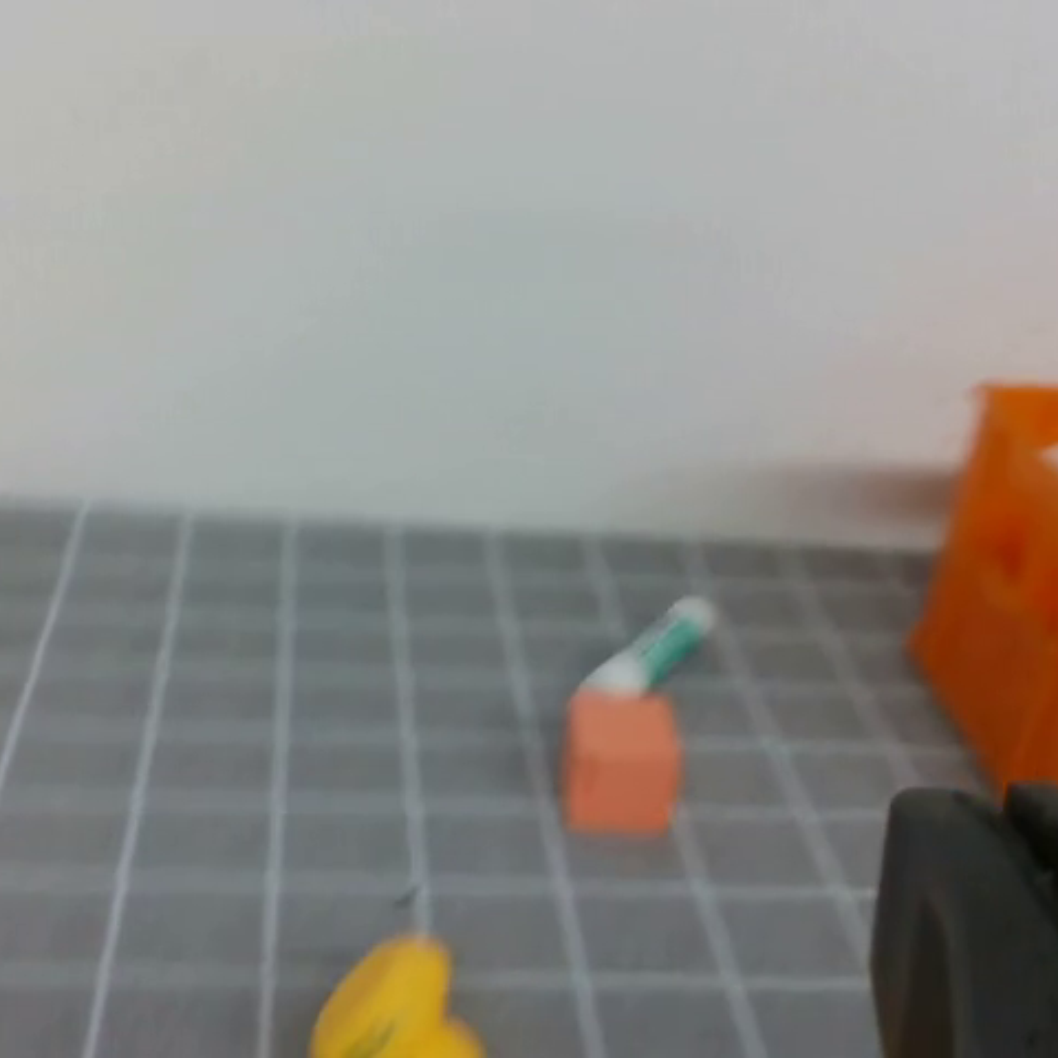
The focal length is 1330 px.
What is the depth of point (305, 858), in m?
0.465
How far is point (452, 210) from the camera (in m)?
0.600
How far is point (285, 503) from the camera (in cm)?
67.5
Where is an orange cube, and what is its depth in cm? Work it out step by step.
Pixel: (622, 739)
Endpoints: (616, 832), (626, 698)
Apparent span = sqrt((626 - 616)^2 + (832 - 698)^2) = 134 px
Real span ≈ 4.9 cm
Distance from the camera = focal length * real span / apparent span = 1330 * 4.9 / 134 = 48.6 cm
